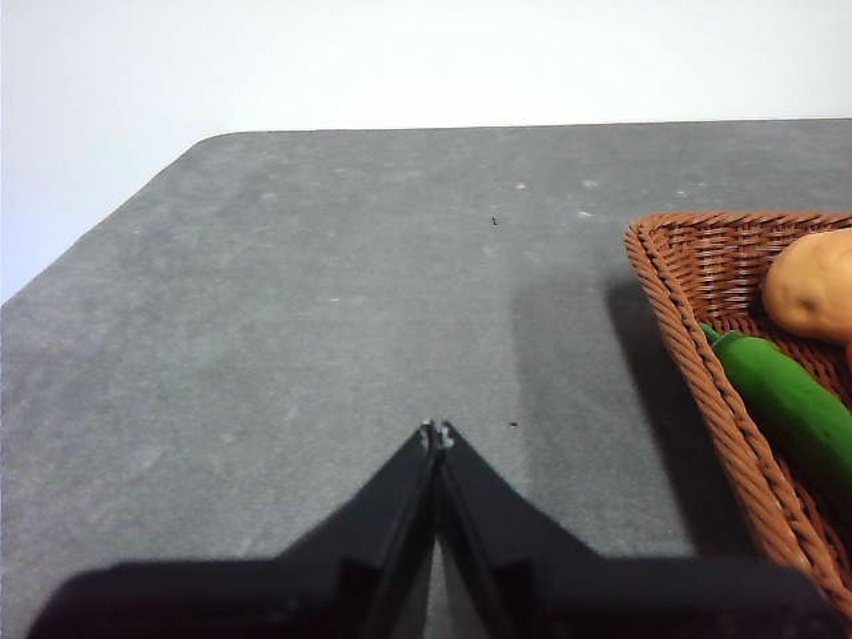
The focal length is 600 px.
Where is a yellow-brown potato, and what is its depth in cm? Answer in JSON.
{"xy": [808, 278], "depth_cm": 30.4}
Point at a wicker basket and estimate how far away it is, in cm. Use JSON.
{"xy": [699, 262], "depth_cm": 35.6}
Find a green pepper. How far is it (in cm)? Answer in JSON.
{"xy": [800, 416], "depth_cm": 24.6}
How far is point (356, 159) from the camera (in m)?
0.648
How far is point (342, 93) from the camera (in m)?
0.708
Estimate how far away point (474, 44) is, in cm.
68.2
